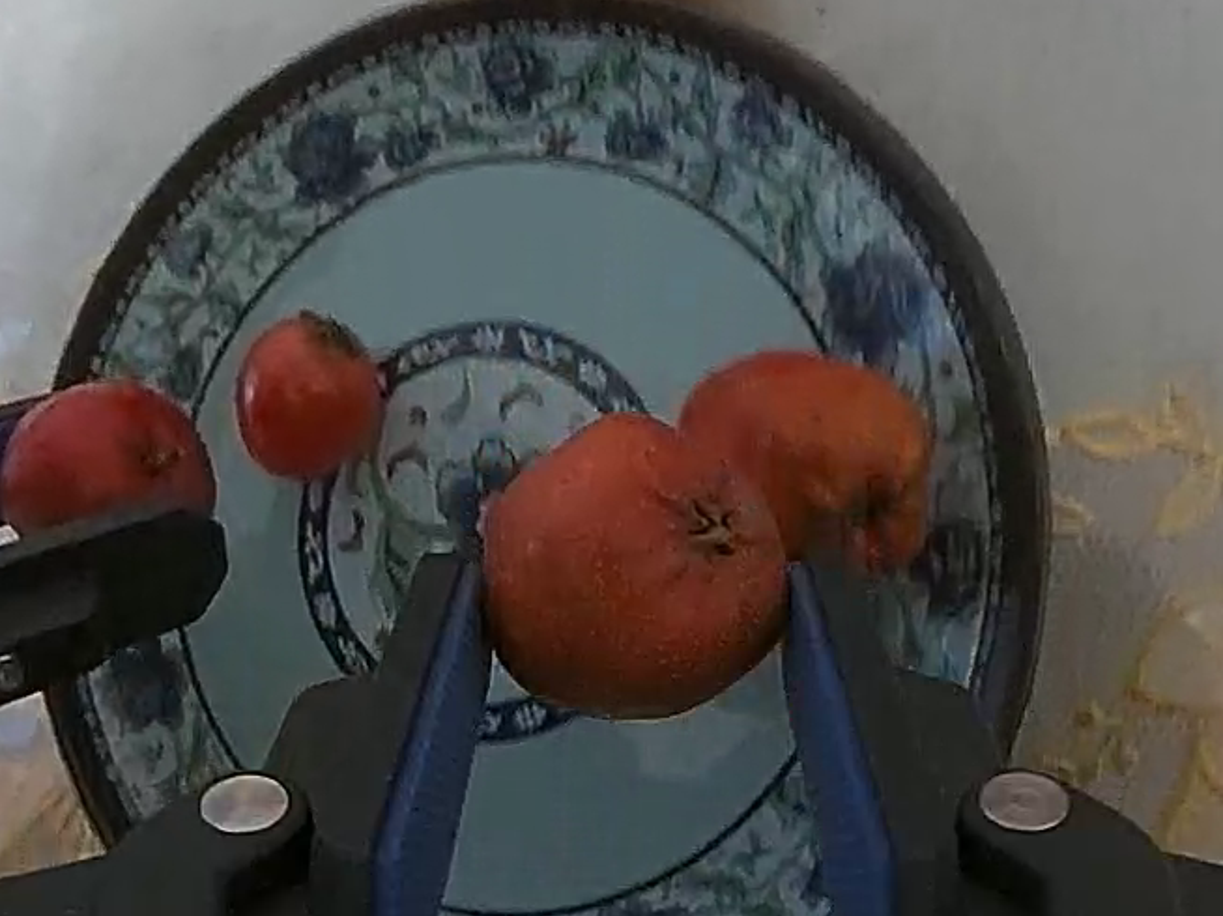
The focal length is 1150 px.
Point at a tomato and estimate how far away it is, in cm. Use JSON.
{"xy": [313, 397], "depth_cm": 17.5}
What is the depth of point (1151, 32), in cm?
17.1
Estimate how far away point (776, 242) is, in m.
0.173
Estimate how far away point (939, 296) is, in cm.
15.5
